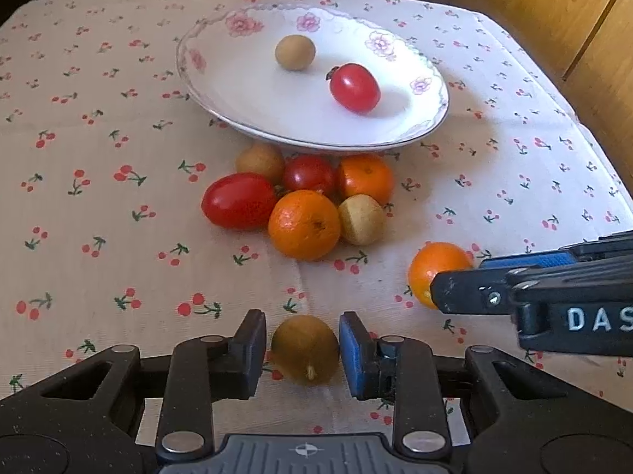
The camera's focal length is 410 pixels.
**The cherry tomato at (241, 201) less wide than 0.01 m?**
No

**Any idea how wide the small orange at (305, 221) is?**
0.033 m

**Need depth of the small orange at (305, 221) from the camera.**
0.185 m

